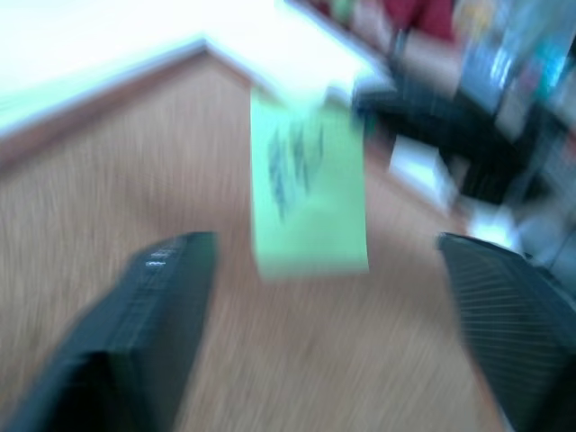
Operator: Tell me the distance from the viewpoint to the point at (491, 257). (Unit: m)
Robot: About 0.079 meters.
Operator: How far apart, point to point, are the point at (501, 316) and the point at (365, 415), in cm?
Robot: About 10.9 centimeters.
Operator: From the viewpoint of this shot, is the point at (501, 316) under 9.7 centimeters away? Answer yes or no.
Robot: Yes.
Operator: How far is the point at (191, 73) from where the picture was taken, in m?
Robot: About 0.257 meters.
